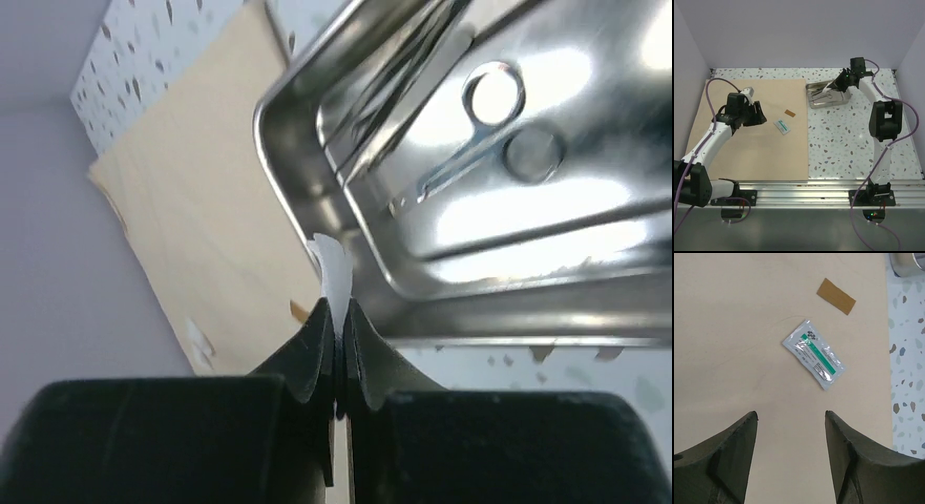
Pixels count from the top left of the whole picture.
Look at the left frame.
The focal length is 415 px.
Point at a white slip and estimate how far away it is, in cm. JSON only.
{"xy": [332, 268], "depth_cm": 14.3}
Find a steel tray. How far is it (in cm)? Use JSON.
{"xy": [505, 304], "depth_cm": 22.4}
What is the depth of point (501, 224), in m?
0.20
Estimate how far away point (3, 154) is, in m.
0.64
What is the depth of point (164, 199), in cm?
51.7
